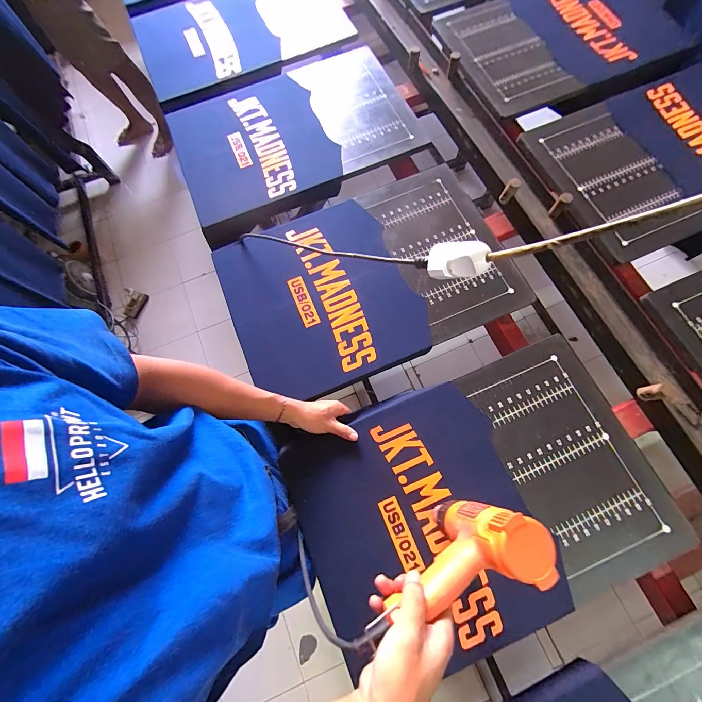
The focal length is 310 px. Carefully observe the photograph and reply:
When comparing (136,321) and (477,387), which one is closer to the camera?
(477,387)

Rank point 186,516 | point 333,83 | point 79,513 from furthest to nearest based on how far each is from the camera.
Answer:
point 333,83 > point 186,516 > point 79,513

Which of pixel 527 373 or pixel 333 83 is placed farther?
pixel 333 83

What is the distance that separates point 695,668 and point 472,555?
0.473 metres

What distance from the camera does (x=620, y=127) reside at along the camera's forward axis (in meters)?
0.778

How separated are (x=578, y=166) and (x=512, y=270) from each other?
0.363 metres

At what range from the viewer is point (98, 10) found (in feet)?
5.232

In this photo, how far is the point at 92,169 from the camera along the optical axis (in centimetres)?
200.2

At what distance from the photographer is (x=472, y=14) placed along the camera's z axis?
95.1 cm

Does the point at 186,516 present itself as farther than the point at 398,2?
No

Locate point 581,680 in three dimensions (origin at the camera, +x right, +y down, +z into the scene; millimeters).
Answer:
(347, 494, 462)

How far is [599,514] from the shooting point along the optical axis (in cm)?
52.5

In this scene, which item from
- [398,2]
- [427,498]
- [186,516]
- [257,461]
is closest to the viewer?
[186,516]

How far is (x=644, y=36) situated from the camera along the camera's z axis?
4.221 ft

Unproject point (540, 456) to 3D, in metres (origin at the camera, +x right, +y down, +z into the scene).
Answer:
(0.340, 0.189, 0.553)

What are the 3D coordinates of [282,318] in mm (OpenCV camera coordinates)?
(-147, -70, 662)

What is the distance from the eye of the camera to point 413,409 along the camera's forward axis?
22.94 inches

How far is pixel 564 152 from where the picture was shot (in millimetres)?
749

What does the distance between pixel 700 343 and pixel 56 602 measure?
0.975 m

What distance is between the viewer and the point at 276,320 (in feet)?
2.170

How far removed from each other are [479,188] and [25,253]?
2.053 metres

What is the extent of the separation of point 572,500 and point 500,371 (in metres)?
0.244

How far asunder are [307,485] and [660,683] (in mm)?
605
